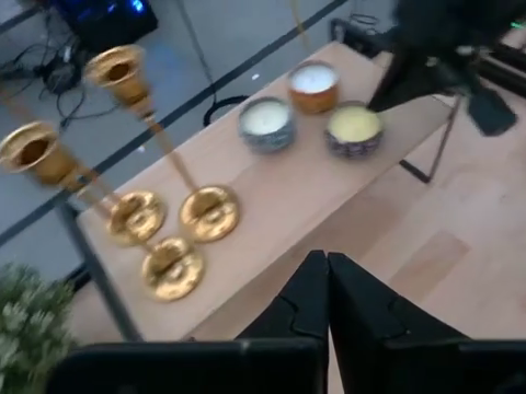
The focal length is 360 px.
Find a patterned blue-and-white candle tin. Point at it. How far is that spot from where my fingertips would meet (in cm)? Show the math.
Where the fingertips would meet: pixel (322, 262), depth ~ 11.0 cm
Patterned blue-and-white candle tin: pixel (266, 124), depth ~ 39.0 cm
Forward = object depth - fingertip depth = 39.0 - 11.0 = 28.0 cm
Right of the fingertips ~ -3.5 cm
Down from the fingertips ~ -10.3 cm
Straight-line distance = sqrt(forward**2 + right**2 + down**2) = sqrt(28.0**2 + (-3.5)**2 + (-10.3)**2) = 30.0 cm
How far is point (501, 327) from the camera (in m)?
0.417
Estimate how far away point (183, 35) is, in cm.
221.7
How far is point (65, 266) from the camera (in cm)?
150.6
